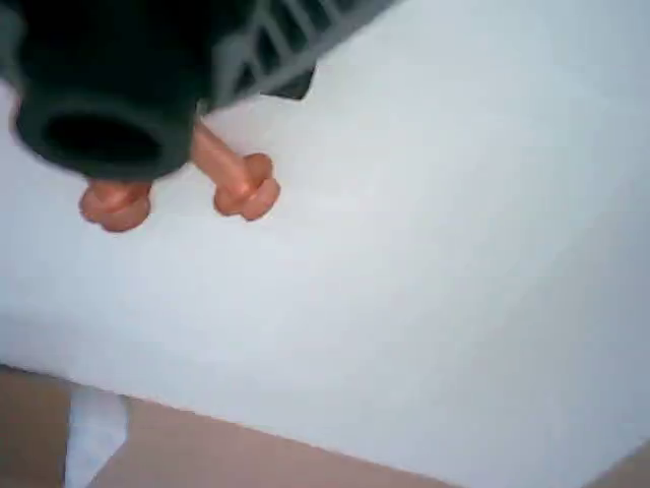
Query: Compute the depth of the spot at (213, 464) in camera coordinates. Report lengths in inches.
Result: Around 8.4 inches
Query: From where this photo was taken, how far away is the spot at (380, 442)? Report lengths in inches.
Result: Around 8.3 inches
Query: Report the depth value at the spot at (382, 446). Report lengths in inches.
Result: Around 8.2 inches
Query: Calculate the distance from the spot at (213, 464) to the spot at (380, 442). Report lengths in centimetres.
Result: Around 7.8 centimetres
